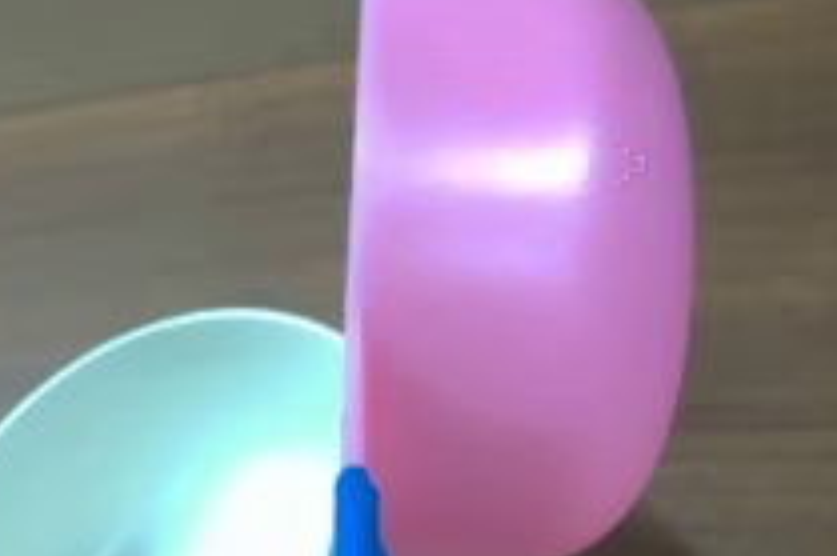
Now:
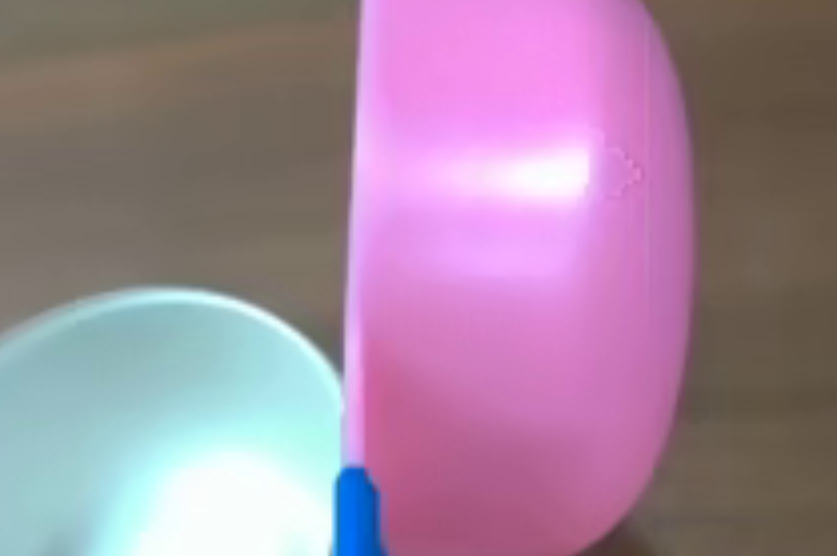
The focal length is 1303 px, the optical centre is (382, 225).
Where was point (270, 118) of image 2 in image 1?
[323, 148]
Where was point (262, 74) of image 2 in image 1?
[315, 106]
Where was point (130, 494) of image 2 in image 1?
[196, 503]
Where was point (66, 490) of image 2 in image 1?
[136, 499]
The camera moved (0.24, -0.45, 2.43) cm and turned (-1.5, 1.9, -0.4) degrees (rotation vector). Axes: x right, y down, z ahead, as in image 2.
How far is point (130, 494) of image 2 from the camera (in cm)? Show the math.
In image 1: (196, 503)
Lens distortion: small
Corrected for the turn = (196, 503) rotated by (1.5, -1.9, 0.4) degrees = (151, 467)
Shift in y = 467 − 494 = -27 px
Pixels from centre = 467 − 225 = 242 px
Depth = (focal length × move down − pixels from centre × move ahead) / shift = (1303 × (-0.45) − 242 × 2.43) / (-27) = (-586.35 − 588.06) / (-27) = -1174.41 / (-27) = 43.5 cm
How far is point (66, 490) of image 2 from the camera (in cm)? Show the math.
In image 1: (136, 499)
Lens distortion: small
Corrected for the turn = (136, 499) rotated by (1.5, -1.9, 0.4) degrees = (91, 463)
Shift in y = 463 − 490 = -27 px
Pixels from centre = 463 − 225 = 238 px
Depth = (focal length × move down − pixels from centre × move ahead) / shift = (1303 × (-0.45) − 238 × 2.43) / (-27) = (-586.35 − 578.34) / (-27) = -1164.69 / (-27) = 43.1 cm
